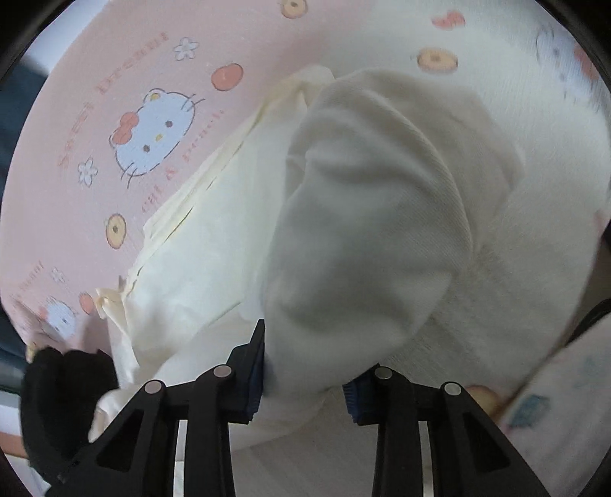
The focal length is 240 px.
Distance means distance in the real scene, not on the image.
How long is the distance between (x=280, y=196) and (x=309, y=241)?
0.161m

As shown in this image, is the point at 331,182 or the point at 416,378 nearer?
the point at 331,182

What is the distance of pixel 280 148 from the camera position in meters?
0.250

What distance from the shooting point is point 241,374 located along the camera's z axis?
7.6 cm

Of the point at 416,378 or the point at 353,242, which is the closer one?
the point at 353,242

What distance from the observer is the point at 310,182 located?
8.9 cm

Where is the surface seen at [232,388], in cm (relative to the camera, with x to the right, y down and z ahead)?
(-2.5, 4.5, 6.9)

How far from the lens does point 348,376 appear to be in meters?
0.074

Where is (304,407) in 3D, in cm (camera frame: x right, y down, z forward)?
(0.0, 6.9, 9.2)

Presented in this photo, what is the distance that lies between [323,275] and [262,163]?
0.221m

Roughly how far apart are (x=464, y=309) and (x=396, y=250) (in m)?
0.122

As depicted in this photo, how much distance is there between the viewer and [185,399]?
2.46 inches

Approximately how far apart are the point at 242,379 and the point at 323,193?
74 mm

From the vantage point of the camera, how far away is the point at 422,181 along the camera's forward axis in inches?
2.61

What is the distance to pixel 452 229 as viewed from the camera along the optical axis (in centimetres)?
6.7

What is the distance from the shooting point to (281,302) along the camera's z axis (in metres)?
0.085

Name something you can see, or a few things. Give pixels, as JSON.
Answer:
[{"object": "black garment", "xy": [65, 401]}]
